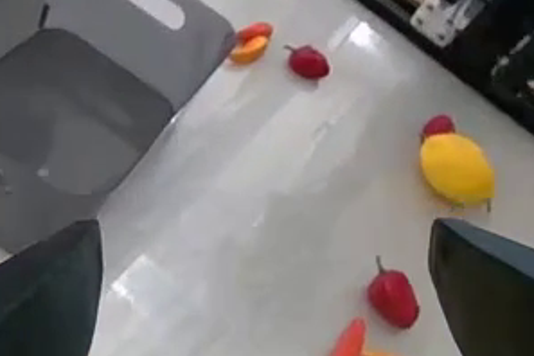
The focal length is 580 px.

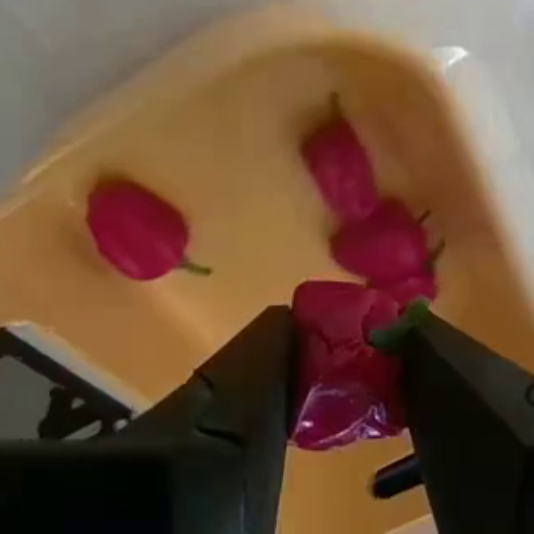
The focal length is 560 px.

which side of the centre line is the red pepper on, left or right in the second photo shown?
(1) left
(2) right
1
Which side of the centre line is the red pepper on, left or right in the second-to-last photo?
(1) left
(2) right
2
